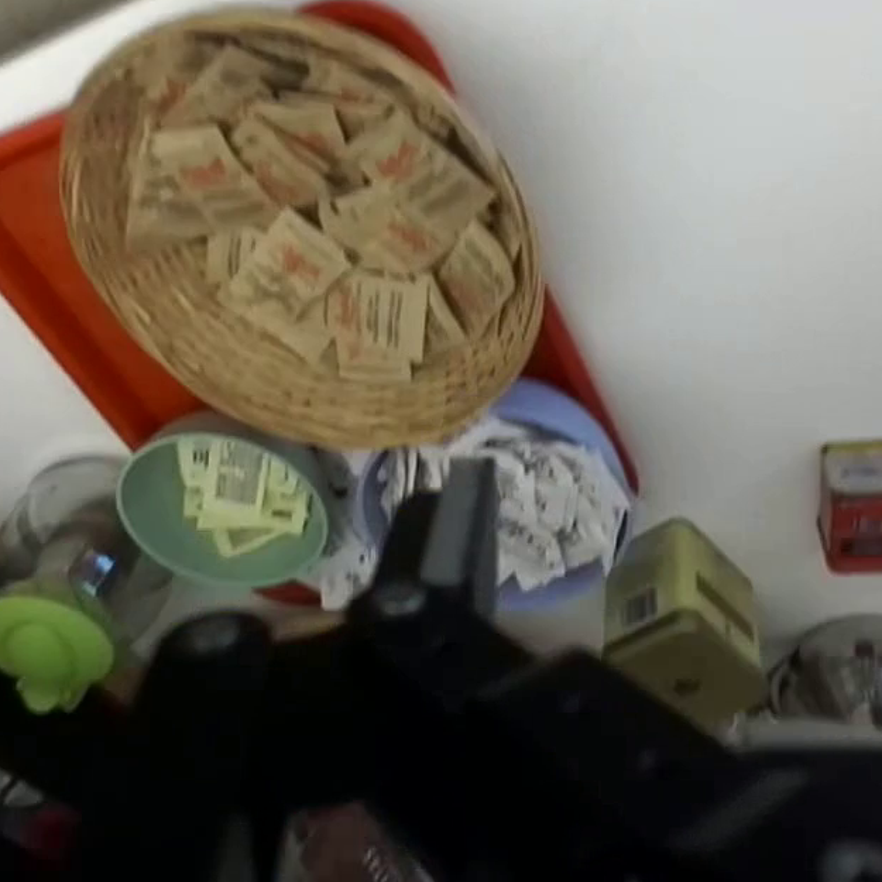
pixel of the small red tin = x=862, y=512
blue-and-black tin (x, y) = can't see any blue-and-black tin
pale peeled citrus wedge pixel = not in this picture
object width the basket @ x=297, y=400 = 22 cm
